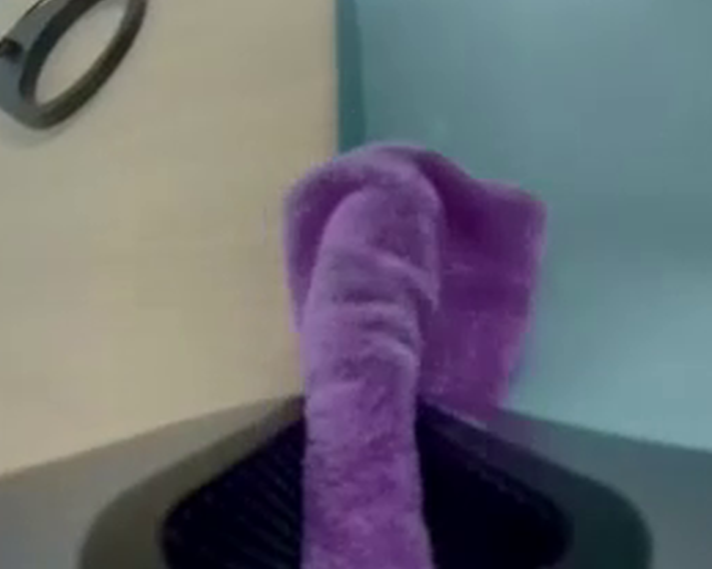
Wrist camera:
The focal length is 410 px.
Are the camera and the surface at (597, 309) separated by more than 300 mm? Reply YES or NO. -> NO
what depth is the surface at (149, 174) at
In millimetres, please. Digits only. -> 180
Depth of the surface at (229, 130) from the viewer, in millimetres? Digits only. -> 172
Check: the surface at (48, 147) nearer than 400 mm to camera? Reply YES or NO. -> YES
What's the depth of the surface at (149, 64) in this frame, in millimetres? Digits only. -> 199
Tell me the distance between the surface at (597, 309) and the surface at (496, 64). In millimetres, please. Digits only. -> 97
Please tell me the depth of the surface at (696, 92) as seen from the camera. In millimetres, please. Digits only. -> 119
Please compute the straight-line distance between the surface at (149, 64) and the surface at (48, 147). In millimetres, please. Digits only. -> 88
